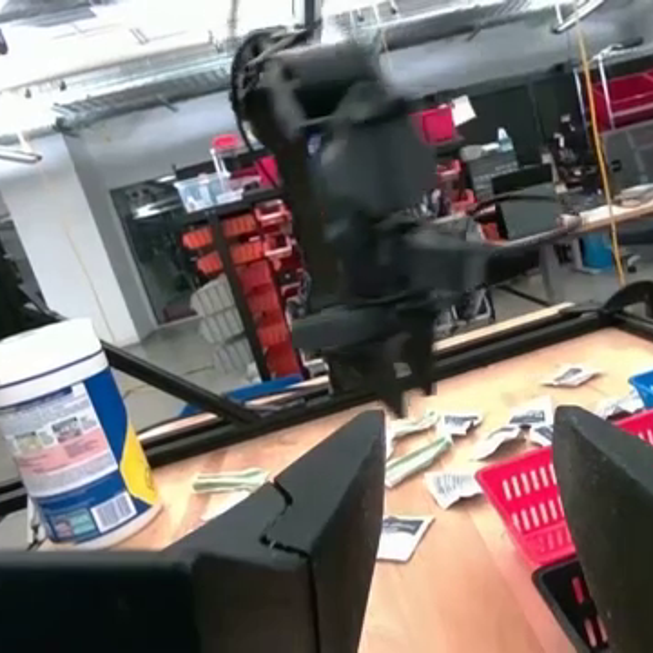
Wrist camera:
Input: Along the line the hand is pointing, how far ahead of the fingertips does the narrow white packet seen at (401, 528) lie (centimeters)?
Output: approximately 27.8 cm
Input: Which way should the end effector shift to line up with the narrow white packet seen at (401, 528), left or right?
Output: left
